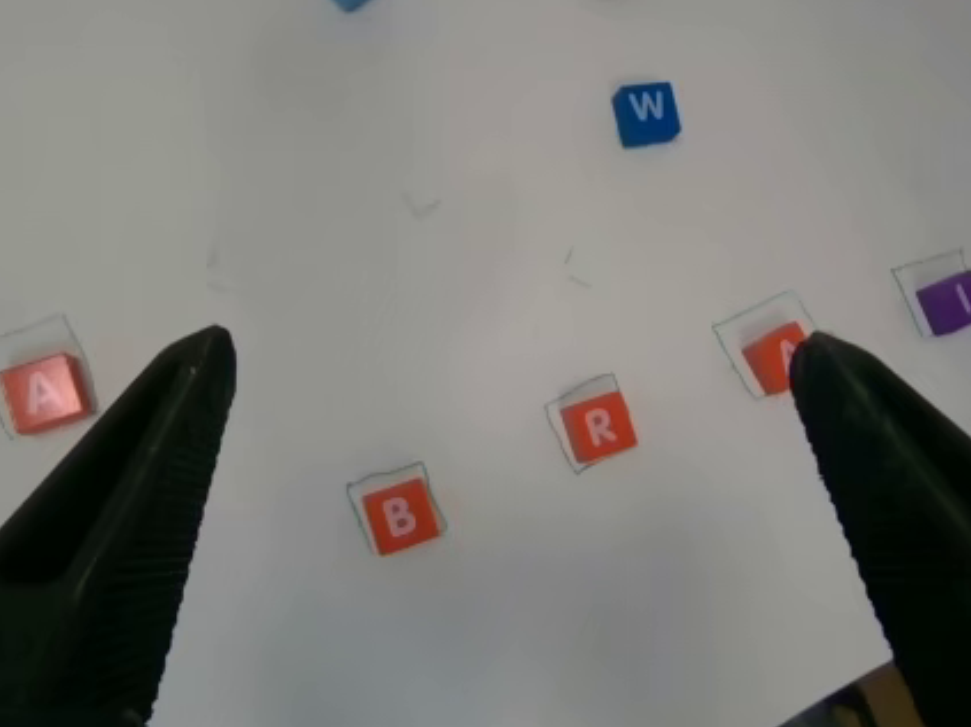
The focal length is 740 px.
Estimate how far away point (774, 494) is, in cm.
40.2
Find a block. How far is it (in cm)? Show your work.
Location: (42, 384)
Edge pixels: (7, 406), (81, 383)
Span in pixels = √((81 - 7)² + (406 - 383)²) = 77 px
Actual span ≈ 3.3 cm
Distance from the camera = focal length × actual span / span in pixels = 740 × 3.3 / 77 = 31.7 cm
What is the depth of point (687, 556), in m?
0.39
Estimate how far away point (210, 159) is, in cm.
37.1
